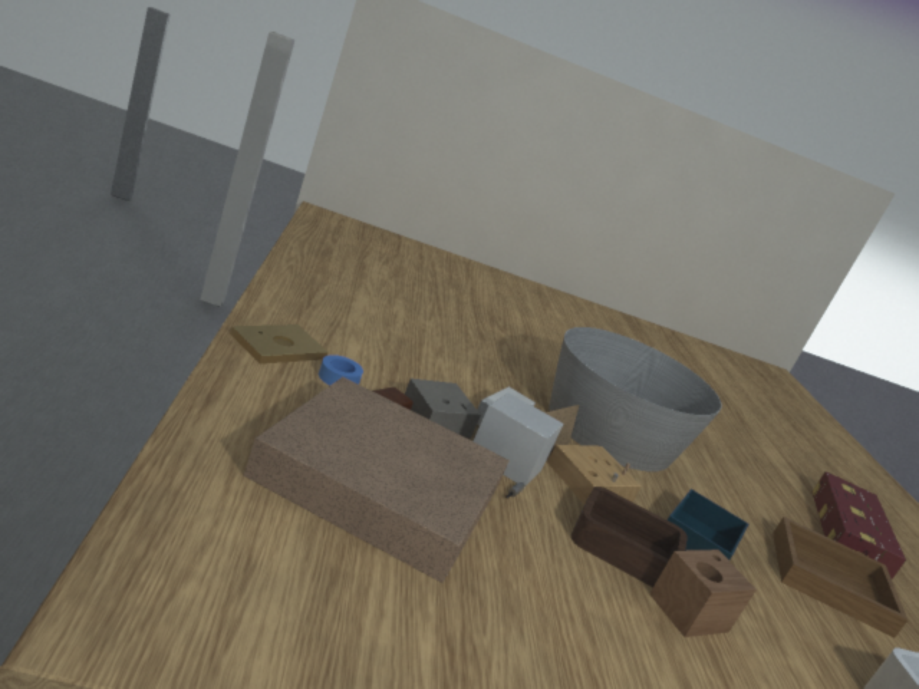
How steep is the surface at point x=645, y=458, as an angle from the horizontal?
about 77°
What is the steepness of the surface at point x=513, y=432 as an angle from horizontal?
about 90°
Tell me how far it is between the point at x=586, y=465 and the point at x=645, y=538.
about 4.3 inches
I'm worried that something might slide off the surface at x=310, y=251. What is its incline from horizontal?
about 0°
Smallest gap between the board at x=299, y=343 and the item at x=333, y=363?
about 0.8 inches
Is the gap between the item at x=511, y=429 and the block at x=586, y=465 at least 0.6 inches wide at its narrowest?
yes
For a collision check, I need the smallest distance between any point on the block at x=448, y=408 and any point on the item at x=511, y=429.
about 0.5 inches
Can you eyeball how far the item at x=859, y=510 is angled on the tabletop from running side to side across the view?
about 72°
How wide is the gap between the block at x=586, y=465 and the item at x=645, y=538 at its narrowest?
about 0.3 inches
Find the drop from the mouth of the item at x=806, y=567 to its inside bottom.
about 0.8 inches
